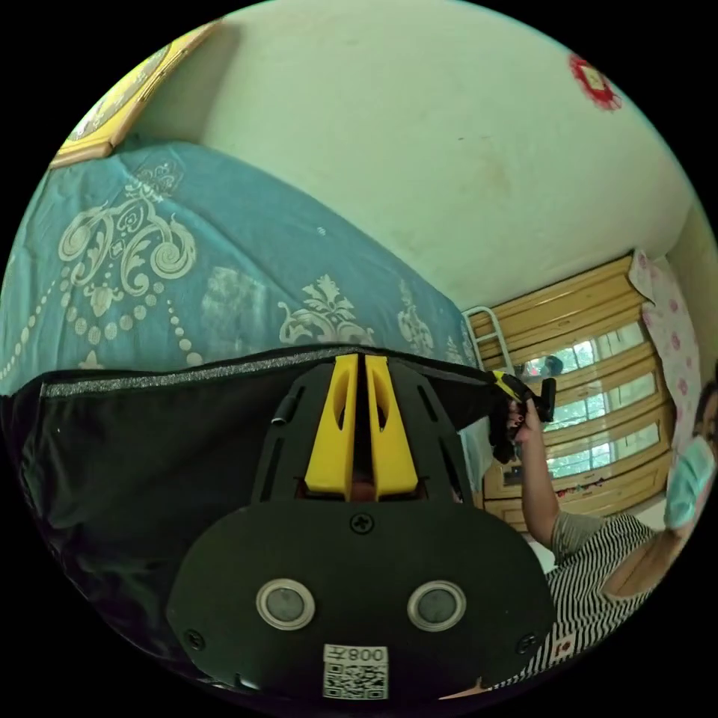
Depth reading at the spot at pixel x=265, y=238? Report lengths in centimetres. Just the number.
27.6
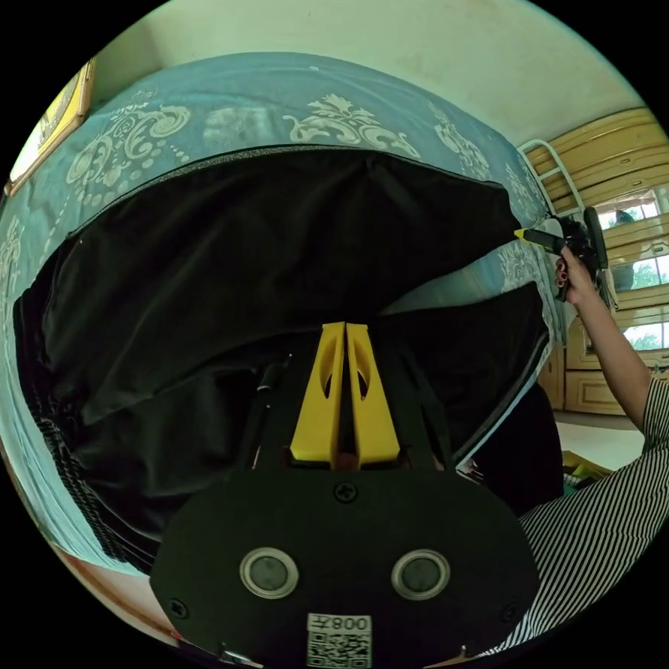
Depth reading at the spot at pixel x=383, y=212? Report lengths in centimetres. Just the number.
21.1
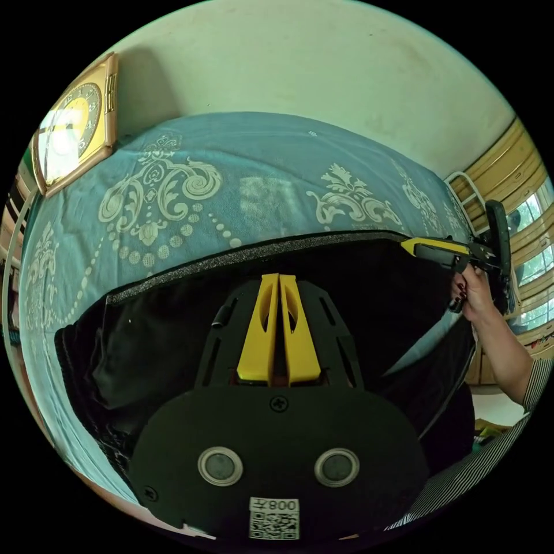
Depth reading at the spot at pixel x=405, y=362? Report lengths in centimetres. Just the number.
18.5
